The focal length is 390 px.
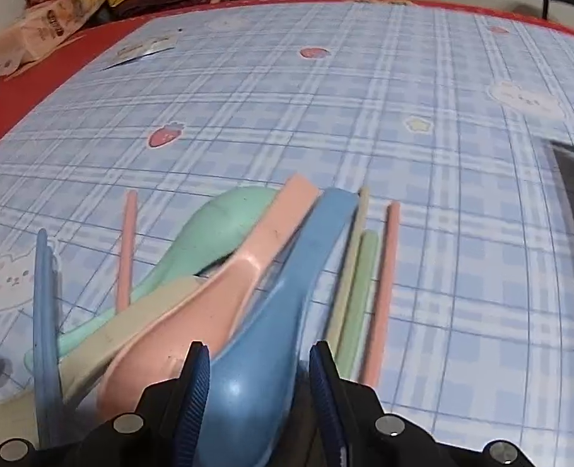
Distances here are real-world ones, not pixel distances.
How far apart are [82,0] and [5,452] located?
32.66 inches

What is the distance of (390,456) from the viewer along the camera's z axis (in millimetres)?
67

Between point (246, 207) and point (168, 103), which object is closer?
point (246, 207)

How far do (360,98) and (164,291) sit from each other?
0.192 meters

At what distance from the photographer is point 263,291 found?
0.519 feet

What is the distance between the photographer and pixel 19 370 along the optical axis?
0.148 meters

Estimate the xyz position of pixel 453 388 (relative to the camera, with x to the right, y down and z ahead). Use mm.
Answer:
(62, 55, 124)

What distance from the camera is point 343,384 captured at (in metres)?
0.095

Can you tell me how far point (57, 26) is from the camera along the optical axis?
0.566 m

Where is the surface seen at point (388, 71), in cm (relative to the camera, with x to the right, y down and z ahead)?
(8.3, -13.0, 28.7)

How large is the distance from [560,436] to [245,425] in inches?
4.59

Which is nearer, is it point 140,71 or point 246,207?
point 246,207

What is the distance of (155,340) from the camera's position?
13.3 centimetres

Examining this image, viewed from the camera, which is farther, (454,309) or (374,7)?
(374,7)

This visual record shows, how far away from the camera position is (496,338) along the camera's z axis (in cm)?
13.4

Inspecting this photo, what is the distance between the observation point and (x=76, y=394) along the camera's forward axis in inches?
4.86

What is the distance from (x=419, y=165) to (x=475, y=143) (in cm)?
4.7
